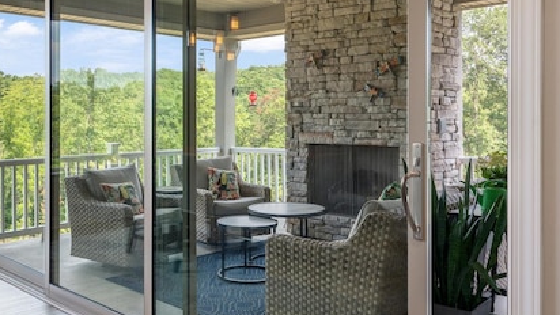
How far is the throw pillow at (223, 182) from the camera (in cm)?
262.9
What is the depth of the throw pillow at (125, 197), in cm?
329.9
